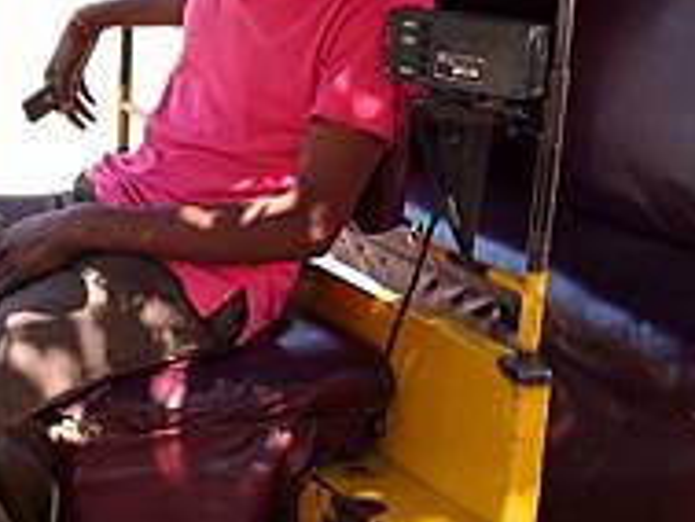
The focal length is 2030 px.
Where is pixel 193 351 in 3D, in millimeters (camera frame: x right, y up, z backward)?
(-254, -148, -3323)

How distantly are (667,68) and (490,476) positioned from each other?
1372 mm

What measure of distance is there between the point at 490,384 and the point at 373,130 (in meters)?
0.45

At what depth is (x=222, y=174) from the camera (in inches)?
138

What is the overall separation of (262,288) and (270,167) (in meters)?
0.21

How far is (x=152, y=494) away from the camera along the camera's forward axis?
127 inches

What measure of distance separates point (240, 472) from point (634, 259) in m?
1.22

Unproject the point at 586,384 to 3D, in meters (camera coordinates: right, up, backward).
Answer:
(0.47, -0.24, -3.96)

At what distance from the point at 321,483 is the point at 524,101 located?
737mm

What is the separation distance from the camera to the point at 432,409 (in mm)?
3393

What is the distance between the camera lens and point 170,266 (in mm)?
3305

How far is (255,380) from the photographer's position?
3.30 metres

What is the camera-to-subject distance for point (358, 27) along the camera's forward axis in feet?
11.0

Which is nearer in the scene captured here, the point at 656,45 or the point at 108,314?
the point at 108,314

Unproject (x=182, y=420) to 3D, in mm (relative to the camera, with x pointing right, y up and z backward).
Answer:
(-265, -256, -3239)

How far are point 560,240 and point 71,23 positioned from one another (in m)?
1.13

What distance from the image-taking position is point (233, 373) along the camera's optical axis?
332 cm

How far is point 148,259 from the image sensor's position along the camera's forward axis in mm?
3299

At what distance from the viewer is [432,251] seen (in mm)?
3632
